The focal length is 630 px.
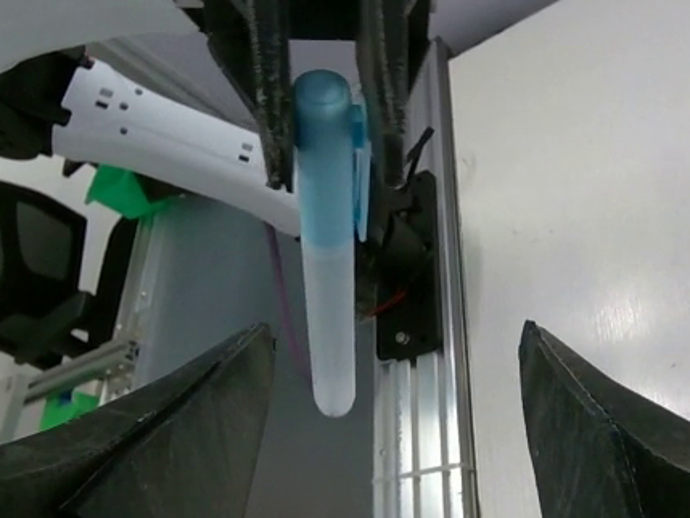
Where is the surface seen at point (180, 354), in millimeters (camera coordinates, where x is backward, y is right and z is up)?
(-852, -212, -125)

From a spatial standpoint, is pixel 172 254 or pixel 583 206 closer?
pixel 583 206

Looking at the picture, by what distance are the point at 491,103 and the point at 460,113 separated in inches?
1.52

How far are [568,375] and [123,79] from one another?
44.5cm

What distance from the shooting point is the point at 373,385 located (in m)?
0.606

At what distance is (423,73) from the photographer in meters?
0.742

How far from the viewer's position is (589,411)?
0.089 m

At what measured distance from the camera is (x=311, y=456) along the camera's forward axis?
625 mm

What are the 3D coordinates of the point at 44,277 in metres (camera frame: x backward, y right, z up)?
(-1.603, -0.719, -0.045)

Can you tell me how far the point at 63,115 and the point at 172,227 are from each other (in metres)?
0.577

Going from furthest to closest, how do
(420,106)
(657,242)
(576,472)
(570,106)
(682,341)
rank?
(420,106)
(570,106)
(657,242)
(682,341)
(576,472)

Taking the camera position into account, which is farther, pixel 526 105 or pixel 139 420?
pixel 526 105

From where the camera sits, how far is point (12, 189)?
1655mm

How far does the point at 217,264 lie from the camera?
34.76 inches

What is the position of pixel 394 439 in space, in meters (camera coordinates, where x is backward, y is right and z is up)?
(-0.560, 0.045, -0.161)

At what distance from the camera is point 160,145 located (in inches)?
18.57

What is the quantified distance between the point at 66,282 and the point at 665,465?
174.0 cm

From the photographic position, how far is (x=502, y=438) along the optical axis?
19.38 inches

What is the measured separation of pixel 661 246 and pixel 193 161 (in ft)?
1.185

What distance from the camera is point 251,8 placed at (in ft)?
0.446

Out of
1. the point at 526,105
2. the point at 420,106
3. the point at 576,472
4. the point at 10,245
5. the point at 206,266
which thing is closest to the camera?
the point at 576,472

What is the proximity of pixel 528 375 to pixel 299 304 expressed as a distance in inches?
23.64

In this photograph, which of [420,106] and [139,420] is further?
[420,106]
